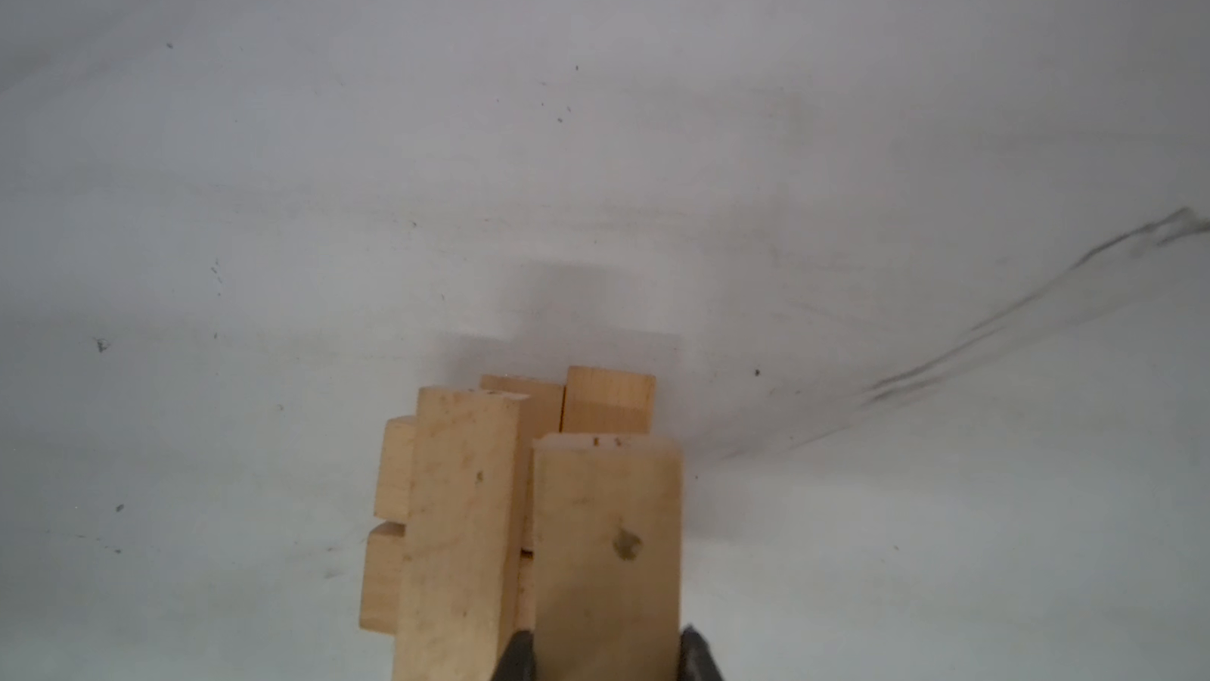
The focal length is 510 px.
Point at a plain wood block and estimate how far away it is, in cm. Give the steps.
Pixel: (606, 480)
Endpoints: (535, 640), (679, 641)
Size in the image = √((679 - 535)² + (641 - 640)²) = 144 px
Physical size ≈ 2.4 cm
Distance from the camera = focal length × physical size / size in the image = 510 × 2.4 / 144 = 8.5 cm
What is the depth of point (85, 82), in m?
0.17
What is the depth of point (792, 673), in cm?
14.9
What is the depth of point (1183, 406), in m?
0.14
